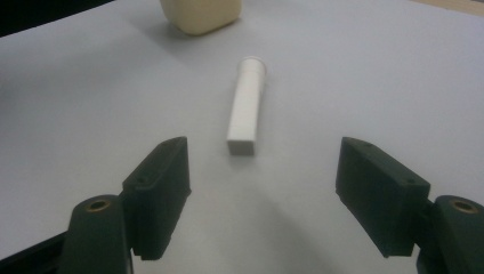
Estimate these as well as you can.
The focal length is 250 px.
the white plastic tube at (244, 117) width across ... 0.018 meters
